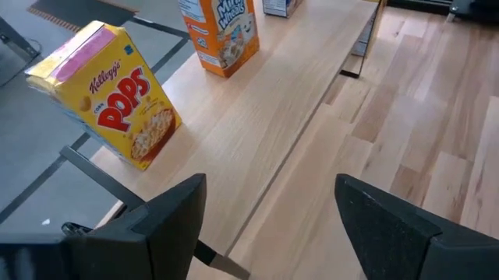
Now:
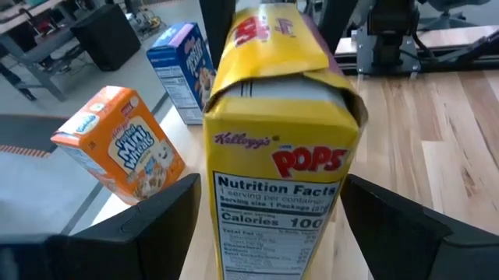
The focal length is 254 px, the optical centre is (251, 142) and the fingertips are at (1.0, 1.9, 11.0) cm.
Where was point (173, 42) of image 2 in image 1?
out of view
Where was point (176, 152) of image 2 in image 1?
[257, 32]
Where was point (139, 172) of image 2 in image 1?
[227, 34]
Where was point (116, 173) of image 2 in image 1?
[211, 26]
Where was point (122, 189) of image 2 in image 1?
[209, 45]
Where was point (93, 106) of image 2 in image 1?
out of view
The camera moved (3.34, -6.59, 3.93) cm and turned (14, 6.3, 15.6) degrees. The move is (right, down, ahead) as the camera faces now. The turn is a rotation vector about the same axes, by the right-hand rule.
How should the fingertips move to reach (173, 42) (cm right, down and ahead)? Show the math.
Same point in image 1: out of view, so can't triangulate
Depth by eye ≈ 29.1 cm
Right of the camera ≈ -9.0 cm
Down from the camera ≈ -11.6 cm
Offset = (right, down, depth) − fingertips = (-9.0, -11.6, 29.1) − (1.0, 1.9, 11.0) = (-10.0, -13.5, 18.1) cm
Is that point where the fingertips would close? no
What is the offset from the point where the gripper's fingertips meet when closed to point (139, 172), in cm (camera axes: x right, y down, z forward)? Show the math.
Same point in image 1: (227, 34)
Lens distortion: small
Without the rotation = (227, 34) rotated by (-14, -6.3, -15.6) degrees = (182, 113)
Parallax in y = 113 − 172 = -59 px
Pixels from centre = 113 − 142 = -29 px
Depth = (focal length × move down − pixels from centre × move ahead) ÷ parallax = (254 × (-6.59) − (-29) × 3.93) ÷ (-59) = (-1673.86 − (-113.97)) ÷ (-59) = -1559.89 ÷ (-59) = 26.4 cm
Right of the camera ≈ -11.8 cm
Down from the camera ≈ 3.2 cm
Offset = (right, down, depth) − fingertips = (-11.8, 3.2, 26.4) − (1.0, 1.9, 11.0) = (-12.8, 1.3, 15.4) cm
Is that point where the fingertips would close? no
